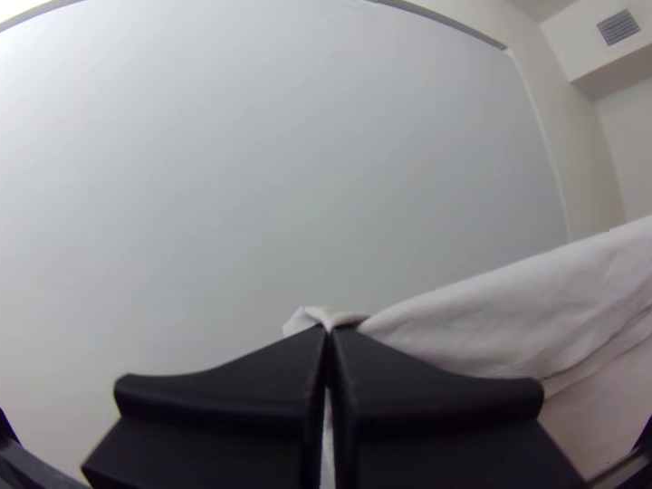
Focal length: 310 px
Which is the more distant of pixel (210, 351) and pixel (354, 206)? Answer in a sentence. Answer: I think pixel (354, 206).
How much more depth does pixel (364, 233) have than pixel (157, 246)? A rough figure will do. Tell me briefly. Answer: Estimated 112 millimetres.
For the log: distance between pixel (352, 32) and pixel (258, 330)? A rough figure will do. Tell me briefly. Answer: roughly 589 millimetres
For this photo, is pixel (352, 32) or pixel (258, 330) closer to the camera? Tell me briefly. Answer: pixel (258, 330)
